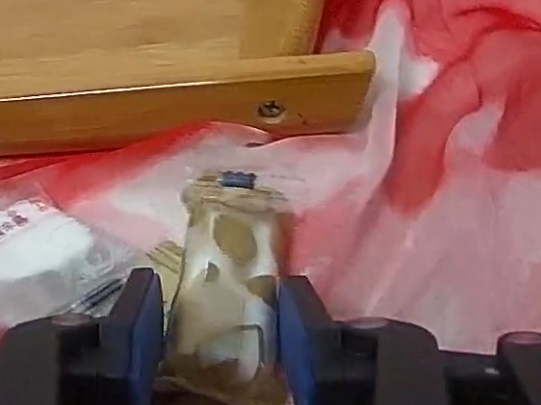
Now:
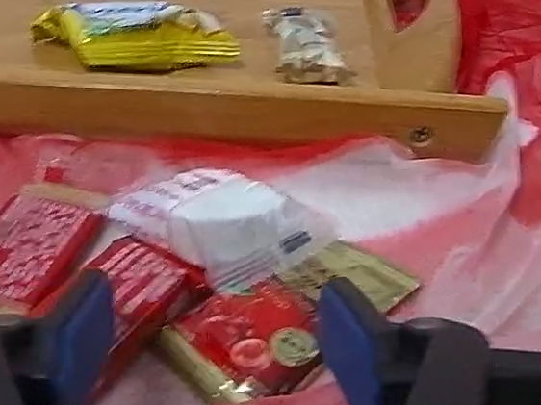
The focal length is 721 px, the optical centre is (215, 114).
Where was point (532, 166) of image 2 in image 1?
[423, 125]
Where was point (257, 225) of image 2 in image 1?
[56, 279]
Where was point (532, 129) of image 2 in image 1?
[432, 67]
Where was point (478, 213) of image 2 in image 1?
[339, 209]
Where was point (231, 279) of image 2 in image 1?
hidden
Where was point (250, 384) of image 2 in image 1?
out of view
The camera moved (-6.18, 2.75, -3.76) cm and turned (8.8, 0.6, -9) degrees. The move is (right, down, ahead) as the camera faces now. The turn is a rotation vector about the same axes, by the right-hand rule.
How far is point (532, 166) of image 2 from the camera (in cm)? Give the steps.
In image 1: (423, 125)
Lens distortion: too large to triangulate
Estimated depth ≈ 25.0 cm
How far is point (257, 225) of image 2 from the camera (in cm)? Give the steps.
In image 1: (56, 279)
Lens distortion: too large to triangulate
Estimated depth ≈ 20.5 cm
